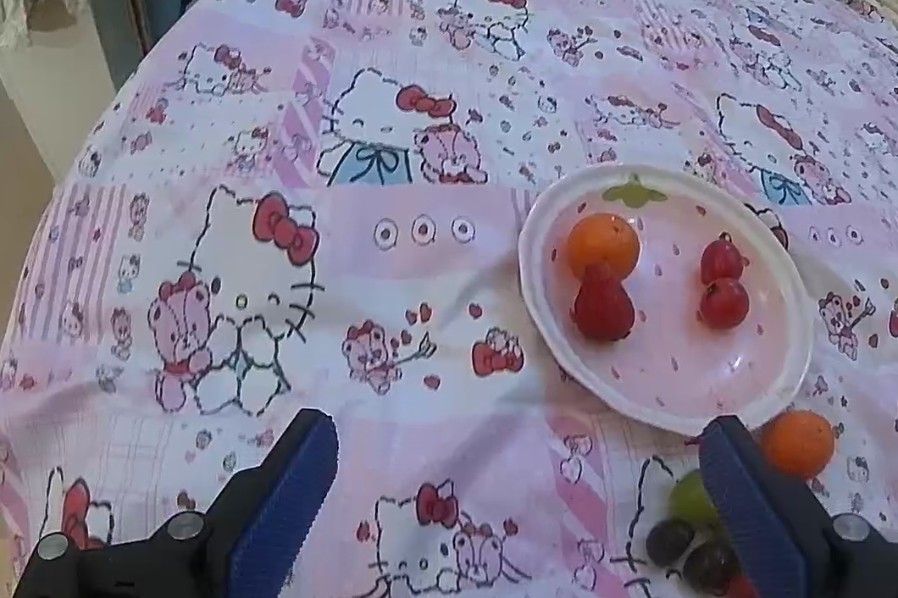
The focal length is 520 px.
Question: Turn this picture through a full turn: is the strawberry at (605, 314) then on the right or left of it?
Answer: right

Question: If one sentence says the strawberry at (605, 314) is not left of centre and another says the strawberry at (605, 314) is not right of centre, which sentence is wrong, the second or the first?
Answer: the second

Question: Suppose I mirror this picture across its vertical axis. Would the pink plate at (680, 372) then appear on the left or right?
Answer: left

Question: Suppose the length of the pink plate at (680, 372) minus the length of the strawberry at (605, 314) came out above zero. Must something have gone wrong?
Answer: no

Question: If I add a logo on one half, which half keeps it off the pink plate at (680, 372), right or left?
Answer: left

